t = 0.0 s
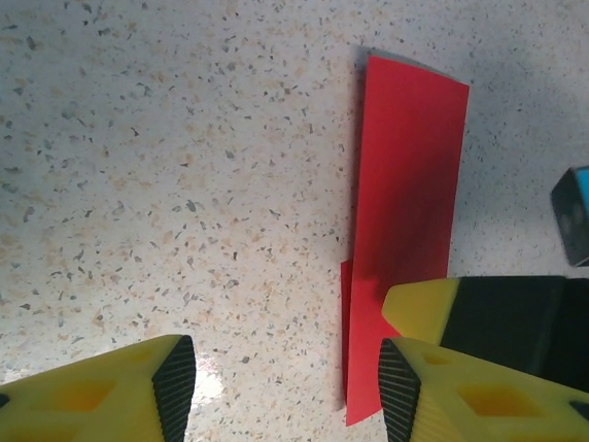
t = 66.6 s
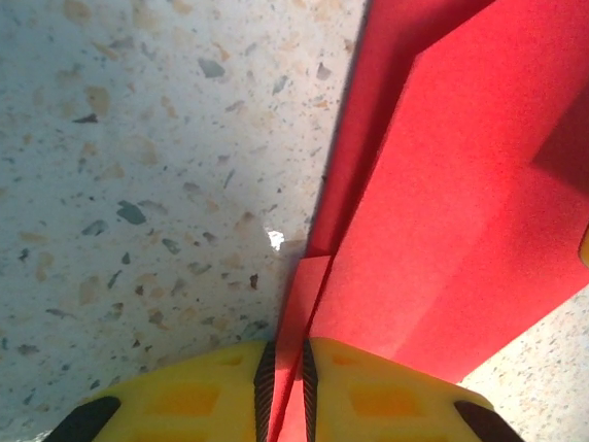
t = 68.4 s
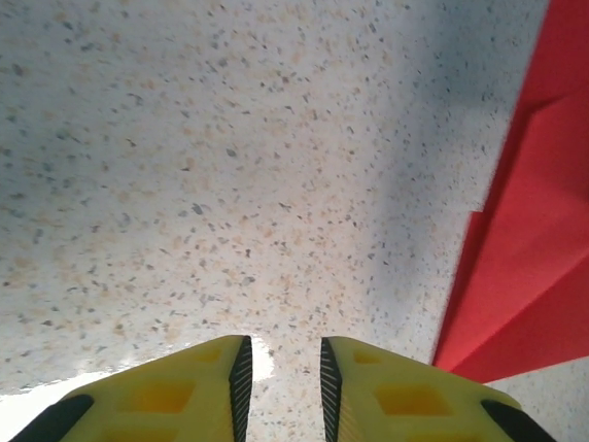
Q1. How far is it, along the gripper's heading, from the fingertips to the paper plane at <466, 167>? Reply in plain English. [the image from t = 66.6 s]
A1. 27mm or so.

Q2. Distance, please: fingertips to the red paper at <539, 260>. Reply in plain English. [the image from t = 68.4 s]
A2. About 124mm straight-line.

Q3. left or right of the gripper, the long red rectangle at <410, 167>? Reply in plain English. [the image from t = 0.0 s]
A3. Pretty sure it's right.

